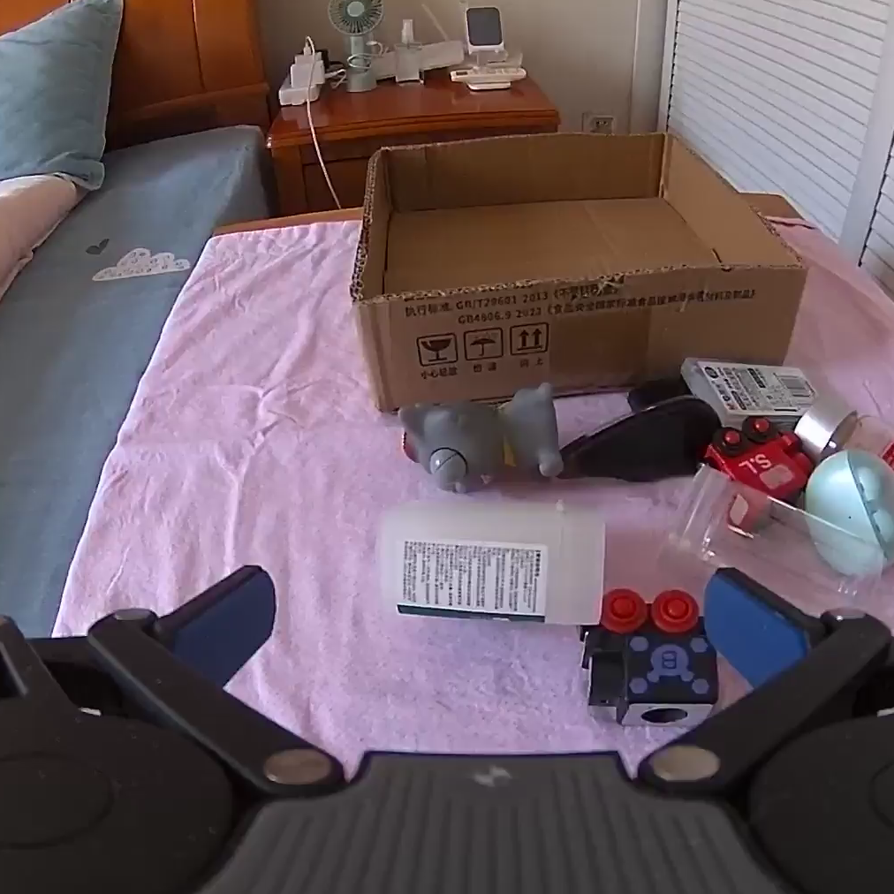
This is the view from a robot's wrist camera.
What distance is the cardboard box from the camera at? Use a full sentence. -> Measured from the camera, the cardboard box is 460 mm away.
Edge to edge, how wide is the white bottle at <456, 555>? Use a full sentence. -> From the image, the width of the white bottle at <456, 555> is estimated at 42 mm.
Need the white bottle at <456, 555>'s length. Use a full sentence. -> Tip to tip, the white bottle at <456, 555> measures about 81 mm.
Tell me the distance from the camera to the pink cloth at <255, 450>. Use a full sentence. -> The depth of the pink cloth at <255, 450> is 348 mm.
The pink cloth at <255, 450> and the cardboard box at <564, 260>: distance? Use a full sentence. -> The pink cloth at <255, 450> and the cardboard box at <564, 260> sit about 251 mm from each other.
